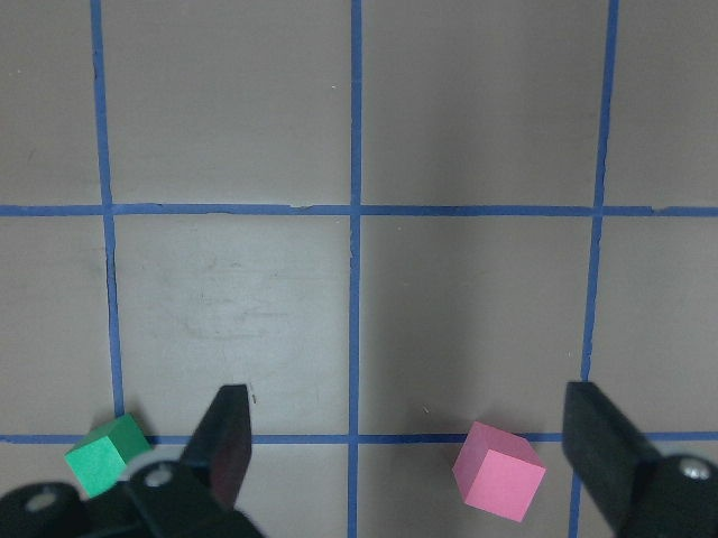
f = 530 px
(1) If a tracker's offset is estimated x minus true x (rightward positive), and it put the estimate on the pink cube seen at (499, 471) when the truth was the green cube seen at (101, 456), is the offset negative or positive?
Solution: positive
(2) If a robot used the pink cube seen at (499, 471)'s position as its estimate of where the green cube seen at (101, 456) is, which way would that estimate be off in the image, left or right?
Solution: right
